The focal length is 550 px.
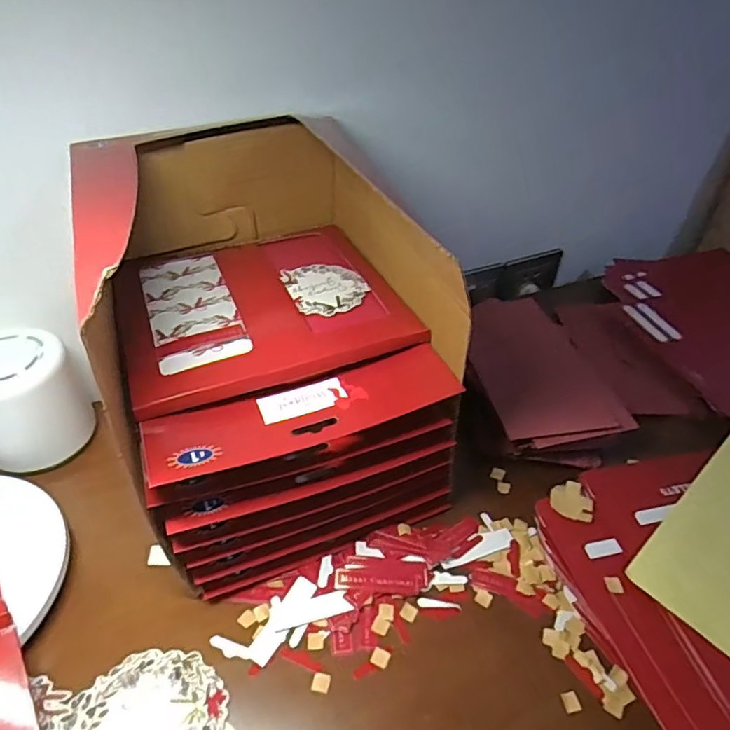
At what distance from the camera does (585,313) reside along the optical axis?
611mm

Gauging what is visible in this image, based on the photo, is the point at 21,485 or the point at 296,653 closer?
the point at 296,653

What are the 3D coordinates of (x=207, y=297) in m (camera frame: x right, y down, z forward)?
(-0.117, -0.050, 0.408)

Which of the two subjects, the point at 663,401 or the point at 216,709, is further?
the point at 663,401

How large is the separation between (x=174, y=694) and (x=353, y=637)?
0.367 ft

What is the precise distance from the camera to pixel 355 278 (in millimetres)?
417

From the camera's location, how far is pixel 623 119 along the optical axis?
25.41 inches

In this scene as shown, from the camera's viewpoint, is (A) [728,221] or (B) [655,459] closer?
(B) [655,459]

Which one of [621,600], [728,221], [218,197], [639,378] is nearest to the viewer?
[621,600]

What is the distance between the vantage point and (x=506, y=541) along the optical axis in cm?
41.0

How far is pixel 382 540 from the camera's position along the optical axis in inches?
15.93

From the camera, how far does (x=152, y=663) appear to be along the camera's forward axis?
340 mm

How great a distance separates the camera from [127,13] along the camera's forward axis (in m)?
0.610

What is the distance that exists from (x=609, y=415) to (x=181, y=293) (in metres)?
0.350

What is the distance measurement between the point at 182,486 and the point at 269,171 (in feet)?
0.879

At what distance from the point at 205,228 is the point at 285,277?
0.094 m

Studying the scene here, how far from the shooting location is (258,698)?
332 mm

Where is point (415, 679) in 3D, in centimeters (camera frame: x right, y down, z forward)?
(3.2, 19.6, 34.2)

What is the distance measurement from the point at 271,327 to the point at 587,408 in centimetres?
26.5

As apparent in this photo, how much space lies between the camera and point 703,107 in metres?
0.624

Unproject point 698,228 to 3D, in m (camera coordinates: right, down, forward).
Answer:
(0.471, -0.193, 0.778)

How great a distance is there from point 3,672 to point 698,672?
39.8cm

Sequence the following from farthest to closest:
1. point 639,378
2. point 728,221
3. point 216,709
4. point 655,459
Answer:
point 728,221 > point 639,378 > point 655,459 > point 216,709
